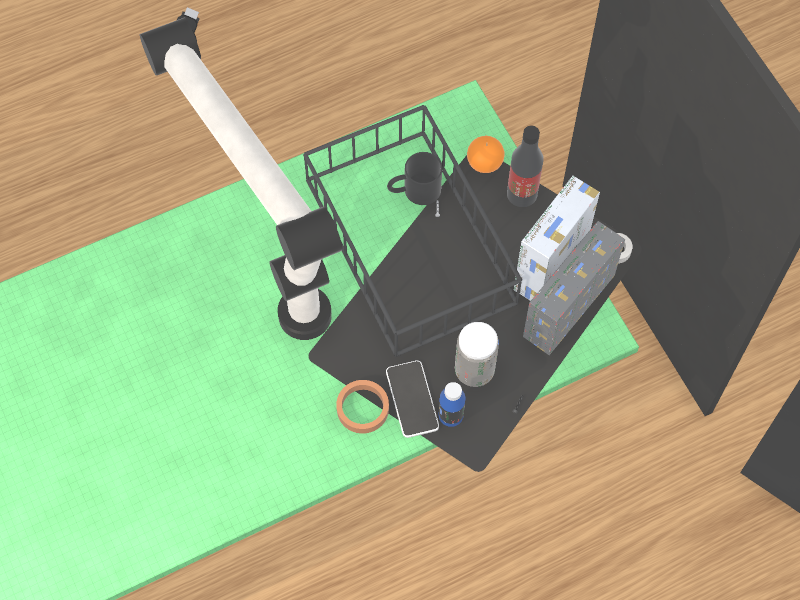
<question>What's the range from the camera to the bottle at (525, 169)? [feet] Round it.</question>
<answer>9 feet</answer>
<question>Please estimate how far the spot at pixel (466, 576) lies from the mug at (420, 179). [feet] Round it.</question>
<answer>3 feet</answer>
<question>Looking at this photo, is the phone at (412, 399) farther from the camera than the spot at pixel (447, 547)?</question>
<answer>Nope</answer>
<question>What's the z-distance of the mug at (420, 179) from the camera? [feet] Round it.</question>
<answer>10 feet</answer>
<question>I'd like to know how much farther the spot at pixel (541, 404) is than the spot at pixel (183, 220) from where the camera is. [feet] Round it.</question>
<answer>2 feet</answer>
